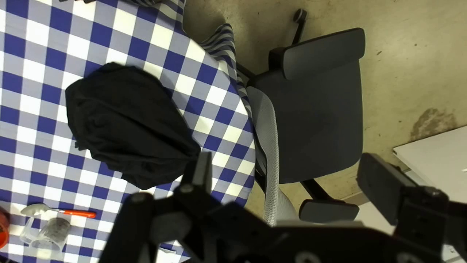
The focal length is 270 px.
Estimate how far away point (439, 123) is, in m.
1.743
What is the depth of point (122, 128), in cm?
57.8
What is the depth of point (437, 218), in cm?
9.3
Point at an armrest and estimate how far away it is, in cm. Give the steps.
Position in the image: (326, 52)
Opposite edges: (281, 64), (365, 42)
Apparent span = sqrt((365 - 281)**2 + (64 - 42)**2) = 87 px
Physical span ~ 27.5 cm
Depth = focal length * physical span / apparent span = 270 * 27.5 / 87 = 85.3 cm
